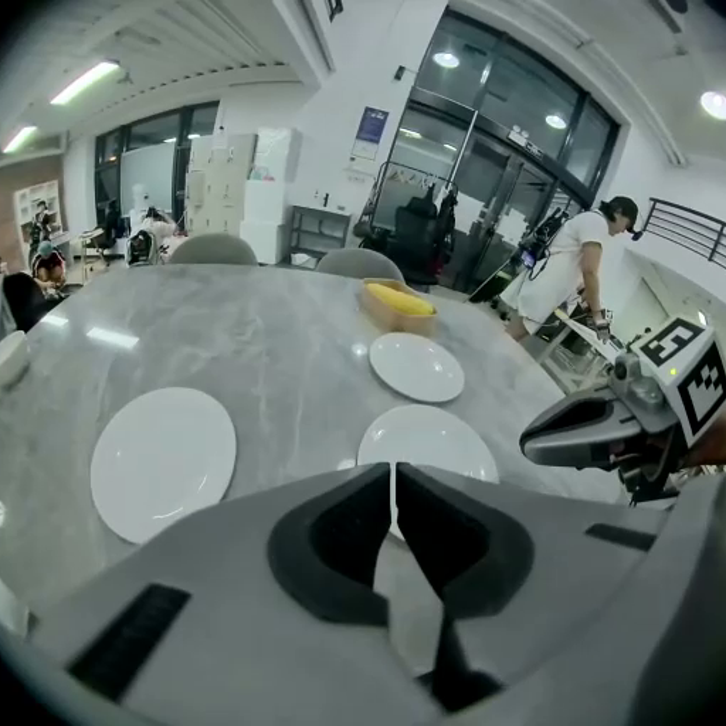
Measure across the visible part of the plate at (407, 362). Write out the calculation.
Actual span ≈ 15.4 cm
Edge pixels: (371, 344), (461, 389)
Span in pixels = sqrt((461 - 371)^2 + (389 - 344)^2) = 101 px
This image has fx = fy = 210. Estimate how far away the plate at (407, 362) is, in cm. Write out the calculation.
Depth = focal length * actual span / span in pixels = 210 * 15.4 / 101 = 32.0 cm
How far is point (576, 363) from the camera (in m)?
3.037
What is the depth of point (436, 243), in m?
2.459
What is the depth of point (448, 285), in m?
3.515
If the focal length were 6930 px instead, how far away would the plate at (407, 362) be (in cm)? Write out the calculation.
Depth = focal length * actual span / span in pixels = 6930 * 15.4 / 101 = 1056.7 cm
